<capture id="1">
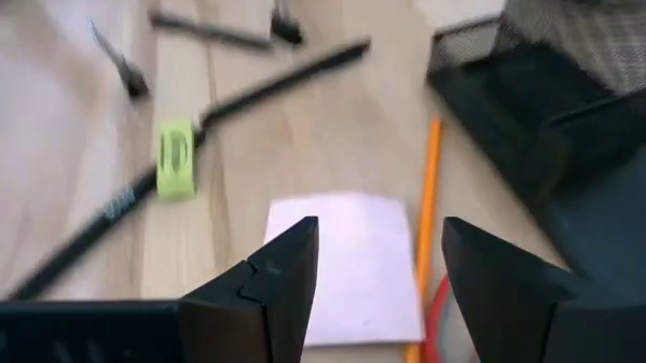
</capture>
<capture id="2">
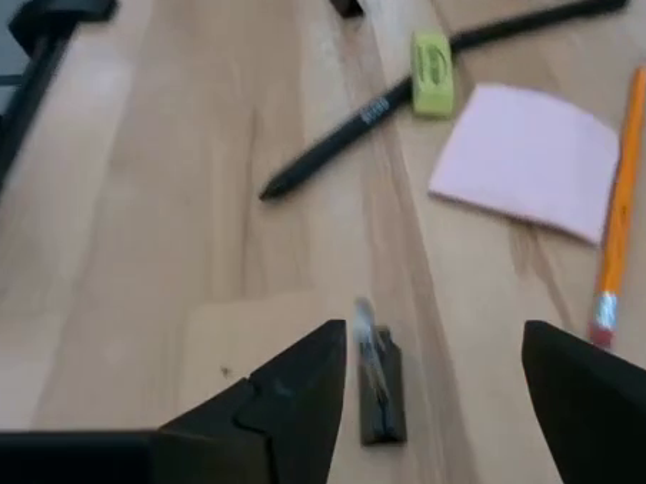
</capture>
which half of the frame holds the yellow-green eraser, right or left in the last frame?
Right.
